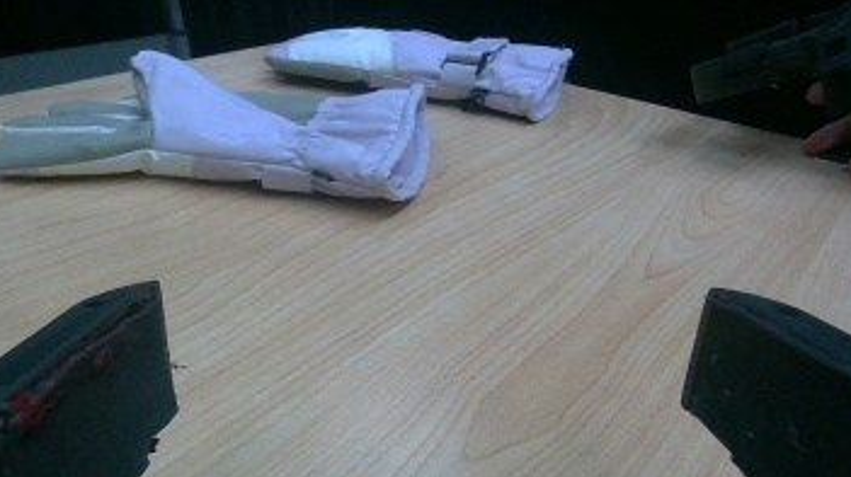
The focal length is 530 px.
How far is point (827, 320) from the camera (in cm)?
20.3
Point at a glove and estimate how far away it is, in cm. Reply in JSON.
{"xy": [490, 73], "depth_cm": 37.4}
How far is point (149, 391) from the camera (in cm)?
7.9
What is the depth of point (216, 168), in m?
0.278
